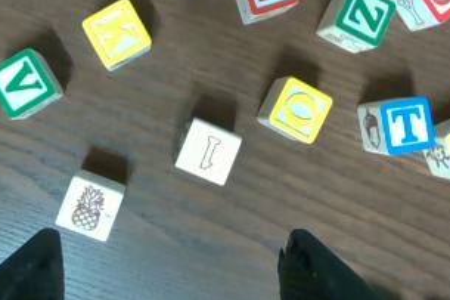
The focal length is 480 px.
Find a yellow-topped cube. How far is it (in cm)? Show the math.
Position in the image: (114, 28)
Edge pixels: (103, 9), (131, 59)
Apparent span = sqrt((131 - 103)^2 + (59 - 9)^2) = 57 px
True span ≈ 3.3 cm
Depth = focal length * true span / apparent span = 480 * 3.3 / 57 = 27.8 cm
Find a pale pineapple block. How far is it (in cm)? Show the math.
Position in the image: (92, 204)
Edge pixels: (81, 232), (101, 178)
Apparent span = sqrt((101 - 81)^2 + (232 - 178)^2) = 58 px
True span ≈ 3.2 cm
Depth = focal length * true span / apparent span = 480 * 3.2 / 58 = 26.5 cm
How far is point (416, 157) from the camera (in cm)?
31.0
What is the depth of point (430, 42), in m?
0.314
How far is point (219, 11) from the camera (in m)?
0.307
